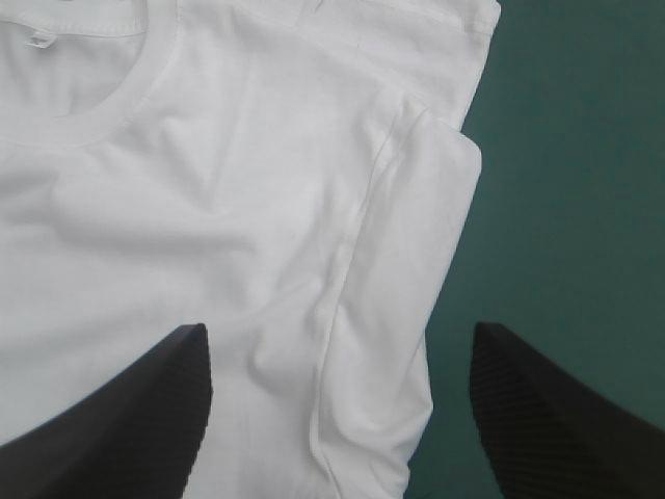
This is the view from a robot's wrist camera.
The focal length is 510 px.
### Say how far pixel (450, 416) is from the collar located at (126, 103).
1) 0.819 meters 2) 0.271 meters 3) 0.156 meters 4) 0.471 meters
2) 0.271 meters

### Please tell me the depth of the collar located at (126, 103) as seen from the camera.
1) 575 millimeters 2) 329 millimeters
2) 329 millimeters

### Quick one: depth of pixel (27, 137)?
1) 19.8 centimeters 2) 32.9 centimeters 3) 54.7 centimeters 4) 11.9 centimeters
2) 32.9 centimeters

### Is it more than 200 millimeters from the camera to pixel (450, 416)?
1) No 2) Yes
2) Yes

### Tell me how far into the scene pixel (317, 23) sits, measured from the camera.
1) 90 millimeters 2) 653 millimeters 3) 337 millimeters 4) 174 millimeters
3) 337 millimeters

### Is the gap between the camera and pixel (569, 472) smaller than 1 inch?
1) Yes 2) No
2) No

